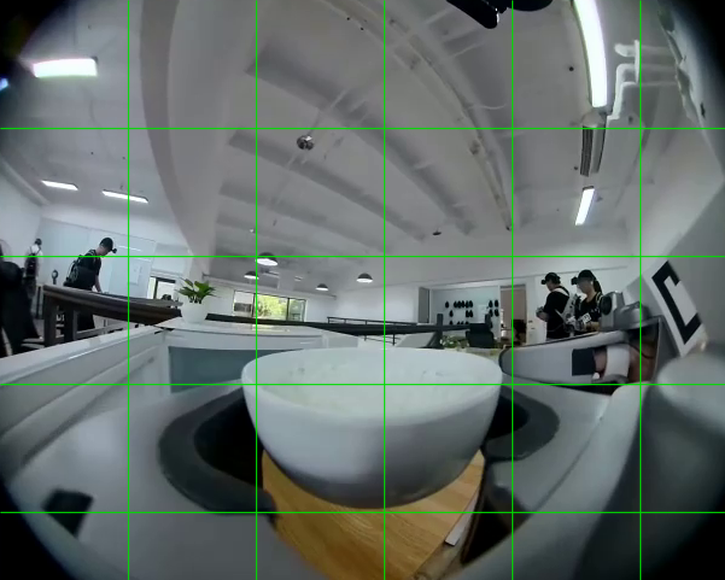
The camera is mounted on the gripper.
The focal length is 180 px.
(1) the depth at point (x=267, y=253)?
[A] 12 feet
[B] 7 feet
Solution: A
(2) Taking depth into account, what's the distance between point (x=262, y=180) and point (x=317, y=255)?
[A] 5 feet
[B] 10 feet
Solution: B
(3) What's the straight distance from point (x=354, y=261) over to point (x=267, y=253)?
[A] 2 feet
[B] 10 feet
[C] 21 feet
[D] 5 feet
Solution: B
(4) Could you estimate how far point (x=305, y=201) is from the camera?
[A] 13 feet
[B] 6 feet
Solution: A
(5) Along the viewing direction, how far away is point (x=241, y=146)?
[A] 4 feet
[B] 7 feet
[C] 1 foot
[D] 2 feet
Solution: B
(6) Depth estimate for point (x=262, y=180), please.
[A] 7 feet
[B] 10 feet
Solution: B
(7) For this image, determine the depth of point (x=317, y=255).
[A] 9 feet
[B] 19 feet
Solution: B
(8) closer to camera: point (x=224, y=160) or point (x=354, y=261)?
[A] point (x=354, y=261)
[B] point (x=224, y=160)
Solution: B
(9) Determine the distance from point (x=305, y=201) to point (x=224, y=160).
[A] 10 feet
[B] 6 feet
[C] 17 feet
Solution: B
